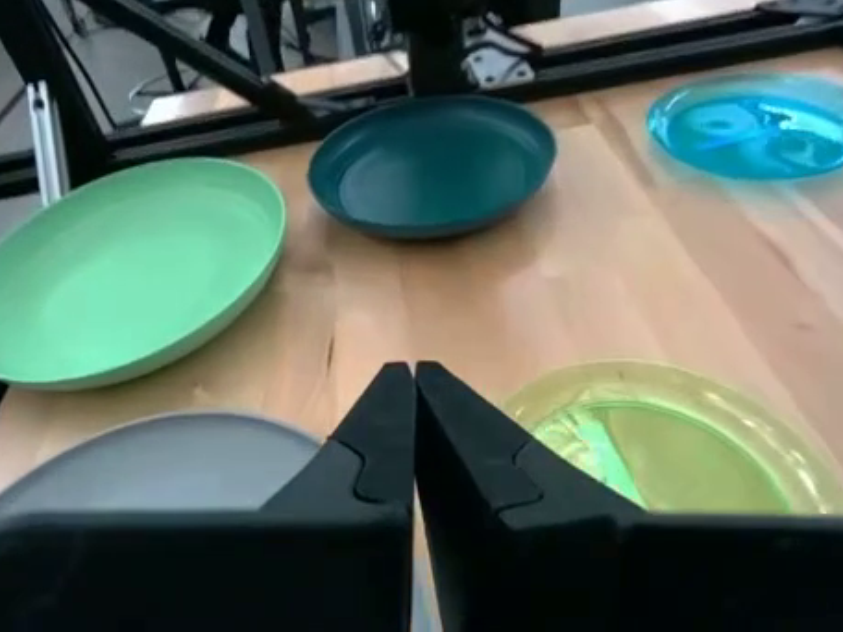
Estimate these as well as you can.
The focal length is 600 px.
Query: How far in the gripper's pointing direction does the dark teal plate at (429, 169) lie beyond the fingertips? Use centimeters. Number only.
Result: 41.7
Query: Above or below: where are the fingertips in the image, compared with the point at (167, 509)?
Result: Above
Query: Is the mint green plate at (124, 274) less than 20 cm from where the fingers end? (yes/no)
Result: No
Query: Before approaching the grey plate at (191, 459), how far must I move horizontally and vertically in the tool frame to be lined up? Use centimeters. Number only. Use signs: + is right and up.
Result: [-9.9, -13.8]
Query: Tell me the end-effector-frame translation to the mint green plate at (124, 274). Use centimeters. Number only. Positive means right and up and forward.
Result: [-19.5, -9.3, 36.4]
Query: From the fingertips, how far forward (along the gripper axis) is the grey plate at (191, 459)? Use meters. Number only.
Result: 0.179
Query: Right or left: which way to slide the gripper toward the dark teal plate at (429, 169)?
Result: right
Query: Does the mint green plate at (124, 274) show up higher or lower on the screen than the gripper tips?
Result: Higher
